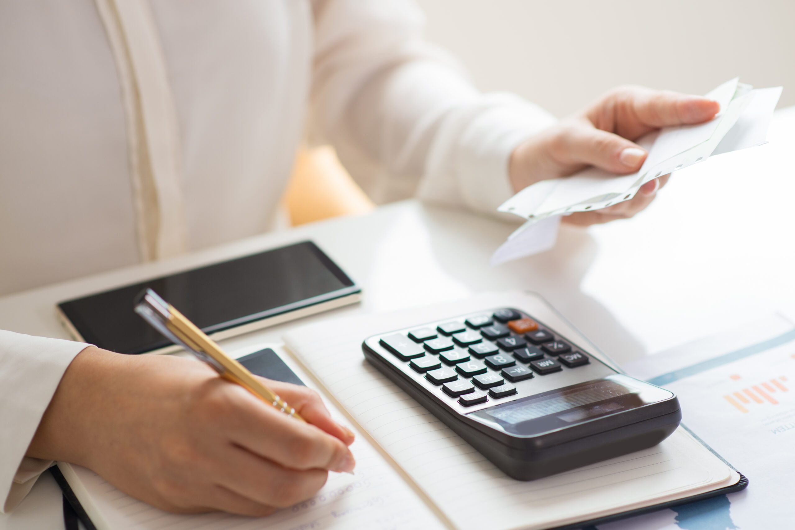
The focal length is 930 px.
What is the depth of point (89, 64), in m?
0.645
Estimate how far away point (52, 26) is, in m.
0.622
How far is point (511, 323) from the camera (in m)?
0.497
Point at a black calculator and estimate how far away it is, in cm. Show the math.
Location: (524, 391)
Edge pixels: (364, 341), (667, 436)
Span in pixels = √((667 − 364)² + (436 − 341)²) = 318 px
Real span ≈ 14.9 cm
Depth = focal length × real span / span in pixels = 930 × 14.9 / 318 = 43.6 cm
